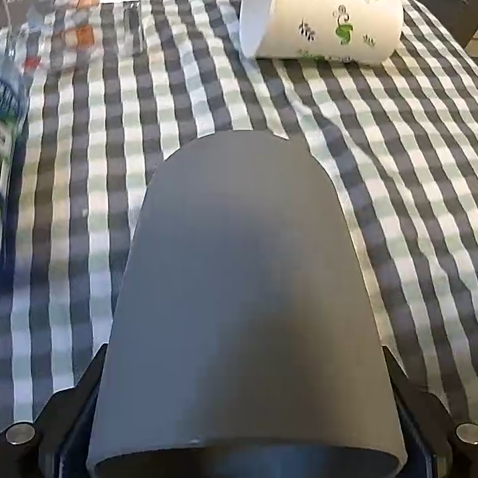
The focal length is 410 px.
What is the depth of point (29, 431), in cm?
7.1
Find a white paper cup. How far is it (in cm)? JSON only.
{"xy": [301, 4], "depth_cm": 17.8}
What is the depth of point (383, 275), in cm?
17.0
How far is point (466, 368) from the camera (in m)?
0.154
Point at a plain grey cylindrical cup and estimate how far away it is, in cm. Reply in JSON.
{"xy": [246, 390], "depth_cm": 6.5}
